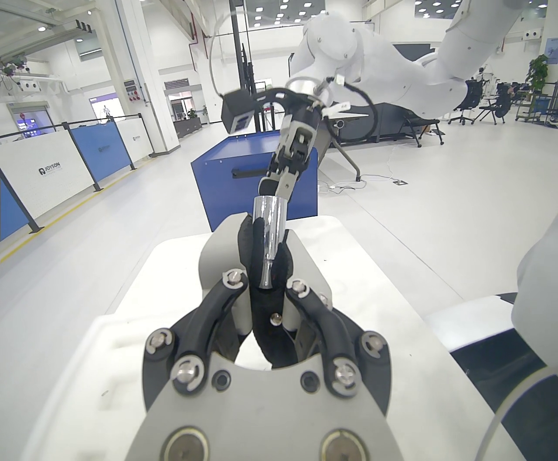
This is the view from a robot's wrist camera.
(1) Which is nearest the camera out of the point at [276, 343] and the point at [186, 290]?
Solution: the point at [276, 343]
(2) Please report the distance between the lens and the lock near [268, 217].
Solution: ~4.9 inches
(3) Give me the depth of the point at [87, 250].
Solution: ~75.9 inches
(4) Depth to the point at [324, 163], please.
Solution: ~133.5 inches
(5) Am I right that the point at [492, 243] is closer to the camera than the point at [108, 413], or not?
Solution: no
